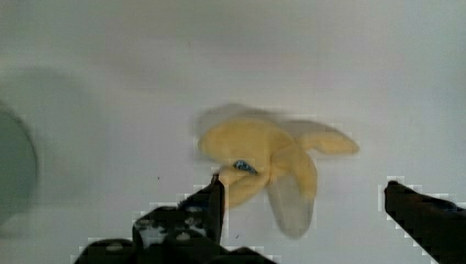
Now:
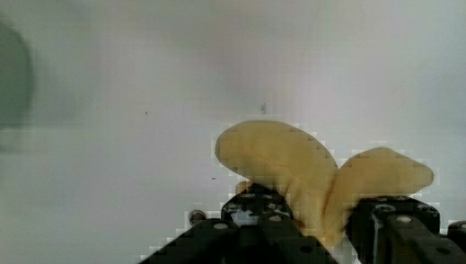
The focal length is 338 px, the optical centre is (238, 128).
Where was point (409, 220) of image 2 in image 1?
on the gripper
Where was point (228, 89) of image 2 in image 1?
[200, 55]
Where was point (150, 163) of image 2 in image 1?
[132, 145]
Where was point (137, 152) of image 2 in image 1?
[117, 136]
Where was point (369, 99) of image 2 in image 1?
[348, 42]
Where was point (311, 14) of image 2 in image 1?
out of view
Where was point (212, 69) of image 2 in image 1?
[180, 37]
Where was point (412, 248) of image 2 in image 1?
on the gripper
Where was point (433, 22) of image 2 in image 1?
out of view
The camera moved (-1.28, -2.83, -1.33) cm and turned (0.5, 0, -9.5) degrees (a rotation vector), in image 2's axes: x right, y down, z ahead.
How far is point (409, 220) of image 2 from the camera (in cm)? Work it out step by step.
Match in image 1: it moves with the camera, so can't triangulate
Depth ≈ 11.9 cm
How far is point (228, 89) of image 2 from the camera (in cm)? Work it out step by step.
Match in image 1: (200, 55)
Lens distortion: small
With the camera's turn undone = (200, 55) rotated by (-0.5, 0, 9.5) degrees = (212, 53)
Disparity in y = 53 − 89 = -36 px
Pixels from centre = 53 − 128 = -75 px
Depth = (focal length × move down − pixels from centre × move ahead) ÷ disparity = (338 × (-2.83) − (-75) × (-1.33)) ÷ (-36) = (-956.54 − 99.75) ÷ (-36) = -1056.29 ÷ (-36) = 29.3 cm
